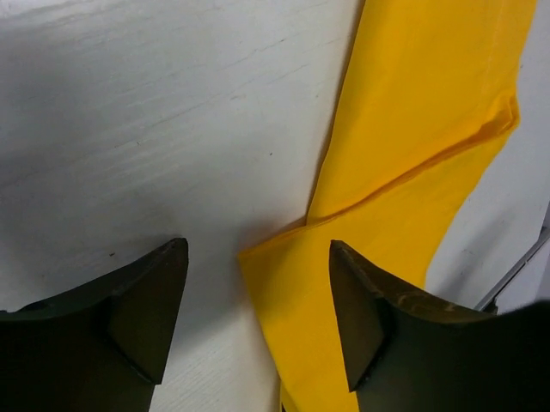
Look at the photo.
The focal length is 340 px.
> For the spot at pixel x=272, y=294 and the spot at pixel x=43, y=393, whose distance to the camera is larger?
the spot at pixel x=272, y=294
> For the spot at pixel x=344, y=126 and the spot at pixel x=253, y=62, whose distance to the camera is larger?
the spot at pixel x=344, y=126
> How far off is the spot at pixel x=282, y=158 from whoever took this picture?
around 163 mm
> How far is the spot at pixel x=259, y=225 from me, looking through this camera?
around 171 mm
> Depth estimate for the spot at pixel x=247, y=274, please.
around 174 mm
